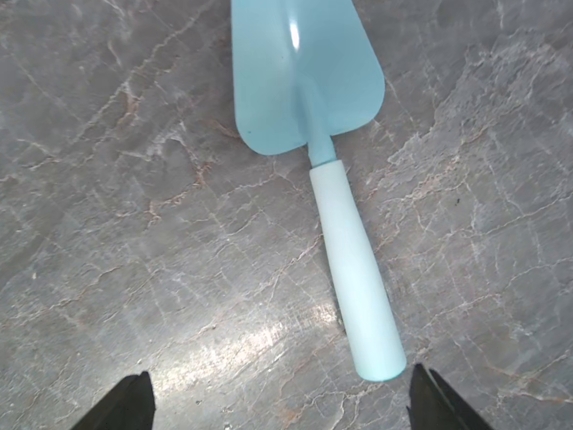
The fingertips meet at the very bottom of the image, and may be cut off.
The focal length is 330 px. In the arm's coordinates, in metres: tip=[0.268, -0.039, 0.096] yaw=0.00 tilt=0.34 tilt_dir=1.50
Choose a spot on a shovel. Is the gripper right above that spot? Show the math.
Shovel: at (309, 89)
Where the gripper would land: (273, 290)
Gap right in the image ≈ 0.017 m
Gap up in the image ≈ 0.098 m
Image right, in the arm's axes = (cos(yaw), sin(yaw)) = (cos(0.00), sin(0.00)) = (1.000, 0.000)
Image up, in the arm's axes = (-sin(yaw), cos(yaw)) = (0.000, 1.000)
Move = gap right × image right + gap up × image up = 0.017 × (1.000, 0.000) + 0.098 × (0.000, 1.000) = (0.017, 0.098) m
Goal = tip + move = (0.268, -0.039) + (0.017, 0.098) = (0.285, 0.059) m
Distance to move = √(0.017² + 0.098²) = 0.099 m
Lined up (within 0.02 m)? 0.099 ≥ 0.02, so no
